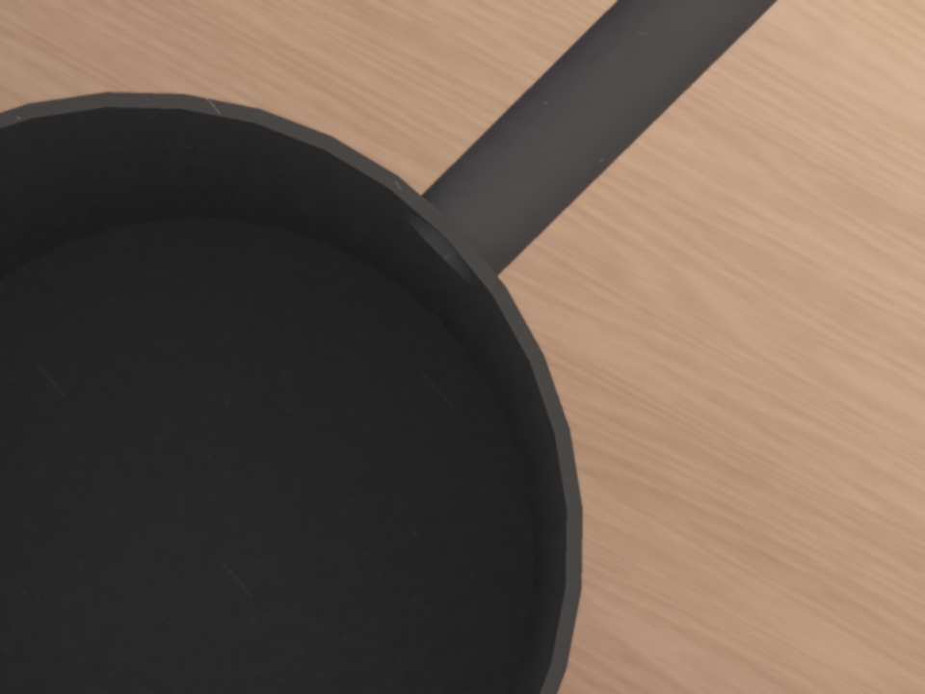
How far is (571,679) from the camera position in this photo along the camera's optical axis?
1.471ft

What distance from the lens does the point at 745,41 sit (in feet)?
1.542

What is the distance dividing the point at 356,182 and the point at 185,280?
0.091m

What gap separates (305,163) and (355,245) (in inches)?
2.36

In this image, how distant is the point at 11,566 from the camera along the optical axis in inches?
17.62

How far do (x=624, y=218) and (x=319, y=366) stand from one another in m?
0.081

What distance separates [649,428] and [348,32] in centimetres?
12.0

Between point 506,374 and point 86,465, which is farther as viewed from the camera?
point 86,465

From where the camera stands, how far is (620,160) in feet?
1.528

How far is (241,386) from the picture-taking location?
0.454 m

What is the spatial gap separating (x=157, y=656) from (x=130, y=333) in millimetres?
75

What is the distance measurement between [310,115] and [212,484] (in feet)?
0.301

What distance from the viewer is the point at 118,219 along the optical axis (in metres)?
0.452

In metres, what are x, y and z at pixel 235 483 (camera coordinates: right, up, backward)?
(-0.053, -0.032, -0.451)

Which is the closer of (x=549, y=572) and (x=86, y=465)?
(x=549, y=572)

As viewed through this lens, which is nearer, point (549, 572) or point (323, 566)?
point (549, 572)

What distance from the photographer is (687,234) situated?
0.463m

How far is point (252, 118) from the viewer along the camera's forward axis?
1.211 feet

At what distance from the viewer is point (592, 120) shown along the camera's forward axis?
364 mm

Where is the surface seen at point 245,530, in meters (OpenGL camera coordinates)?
(-0.050, -0.043, -0.449)

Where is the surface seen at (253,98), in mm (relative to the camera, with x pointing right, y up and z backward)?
(-50, 60, -467)
